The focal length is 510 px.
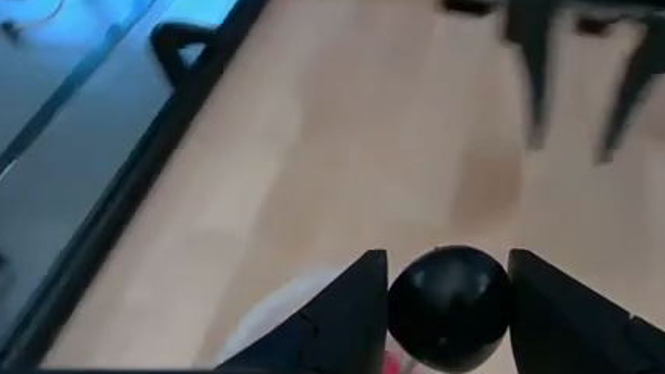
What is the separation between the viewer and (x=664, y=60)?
9.31 inches

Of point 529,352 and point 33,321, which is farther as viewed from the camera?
point 33,321

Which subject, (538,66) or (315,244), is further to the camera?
(315,244)

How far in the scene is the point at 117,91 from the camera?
1.82 meters

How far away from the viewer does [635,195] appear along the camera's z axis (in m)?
0.35

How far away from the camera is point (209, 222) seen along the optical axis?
40.4 cm

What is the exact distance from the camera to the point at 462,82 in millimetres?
452

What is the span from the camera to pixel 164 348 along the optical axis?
0.35m

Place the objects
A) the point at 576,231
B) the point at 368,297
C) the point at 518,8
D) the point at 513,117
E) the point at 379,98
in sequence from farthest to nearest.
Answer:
1. the point at 379,98
2. the point at 513,117
3. the point at 576,231
4. the point at 518,8
5. the point at 368,297

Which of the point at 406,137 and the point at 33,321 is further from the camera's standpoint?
the point at 406,137

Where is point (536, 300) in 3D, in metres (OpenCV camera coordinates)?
(0.034, 0.019, 0.081)

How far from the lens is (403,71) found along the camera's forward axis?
1.556ft

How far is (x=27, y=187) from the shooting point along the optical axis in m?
1.60

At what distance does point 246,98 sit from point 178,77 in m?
0.07

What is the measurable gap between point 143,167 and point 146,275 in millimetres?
95

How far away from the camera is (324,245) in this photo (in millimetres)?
373

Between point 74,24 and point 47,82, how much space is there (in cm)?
34.4

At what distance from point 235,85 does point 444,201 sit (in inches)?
9.44

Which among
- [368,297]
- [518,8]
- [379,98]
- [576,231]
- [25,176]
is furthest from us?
[25,176]

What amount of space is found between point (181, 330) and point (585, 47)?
1.379ft

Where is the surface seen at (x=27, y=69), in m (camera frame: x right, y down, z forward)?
(-1.082, -0.421, 1.982)

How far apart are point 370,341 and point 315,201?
1.052 feet

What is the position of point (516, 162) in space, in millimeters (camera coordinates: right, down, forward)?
(146, -19, 387)
